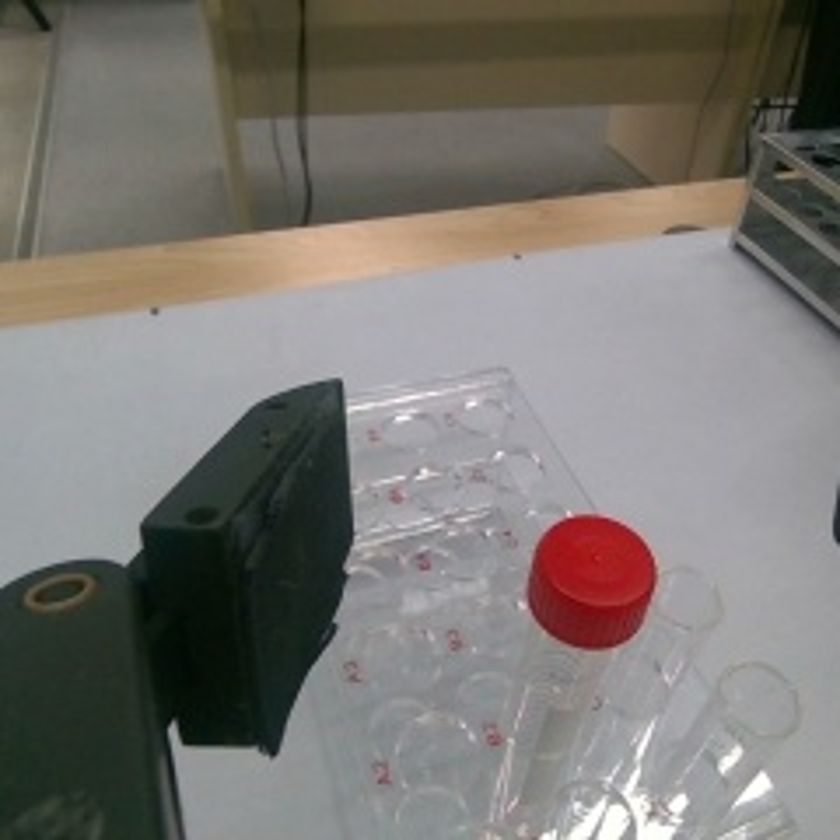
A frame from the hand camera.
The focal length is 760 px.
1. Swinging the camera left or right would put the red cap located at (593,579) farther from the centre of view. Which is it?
Left
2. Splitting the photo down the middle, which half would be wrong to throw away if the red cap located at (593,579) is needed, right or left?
Right
